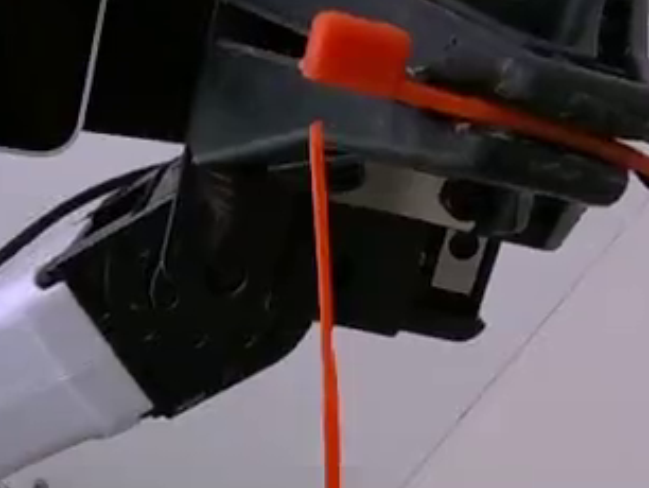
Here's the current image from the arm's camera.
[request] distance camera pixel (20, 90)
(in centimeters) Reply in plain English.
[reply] Pixel (20, 90) appears at a camera distance of 13.2 centimeters.
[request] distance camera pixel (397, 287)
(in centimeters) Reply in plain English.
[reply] Pixel (397, 287) appears at a camera distance of 17.0 centimeters.
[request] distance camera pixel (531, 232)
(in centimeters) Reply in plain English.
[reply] Pixel (531, 232) appears at a camera distance of 14.2 centimeters.
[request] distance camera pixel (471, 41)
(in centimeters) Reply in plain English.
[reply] Pixel (471, 41) appears at a camera distance of 7.5 centimeters.
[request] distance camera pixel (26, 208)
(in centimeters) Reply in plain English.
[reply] Pixel (26, 208) appears at a camera distance of 76.0 centimeters.
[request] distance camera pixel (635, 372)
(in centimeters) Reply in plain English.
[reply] Pixel (635, 372) appears at a camera distance of 69.4 centimeters.
